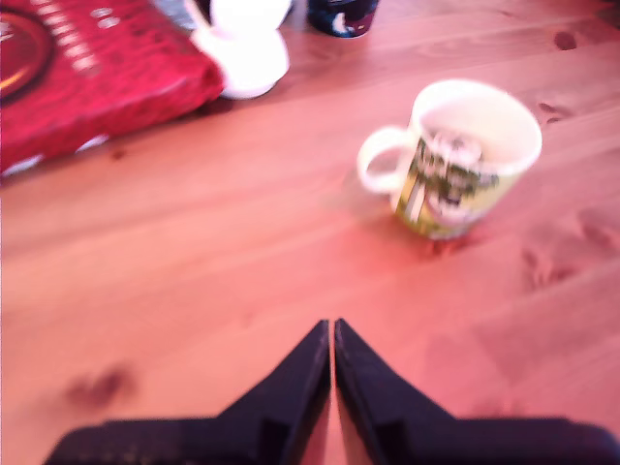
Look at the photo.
Q1. Along the viewing direction, how far away is the spot at pixel <337, 193>?
A. 17.2 cm B. 33.0 cm
A1. B. 33.0 cm

Q2. What distance is the spot at pixel <554, 166> from the camera at?
A. 64.9 cm B. 37.6 cm
A2. B. 37.6 cm

Q3. the spot at pixel <568, 139> further from lens than the spot at pixel <211, 212>
A. No B. Yes
A3. B. Yes

